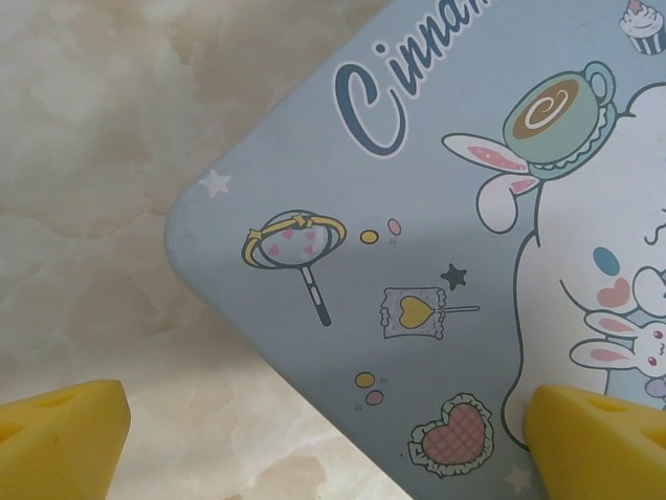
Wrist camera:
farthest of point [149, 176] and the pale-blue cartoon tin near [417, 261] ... point [149, 176]
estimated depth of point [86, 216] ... 15.2 cm
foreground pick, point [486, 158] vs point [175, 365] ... point [486, 158]
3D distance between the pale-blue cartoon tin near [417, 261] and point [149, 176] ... 11.6 cm
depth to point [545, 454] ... 8.7 cm
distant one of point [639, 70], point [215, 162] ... point [639, 70]
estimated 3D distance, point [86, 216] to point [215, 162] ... 9.4 cm
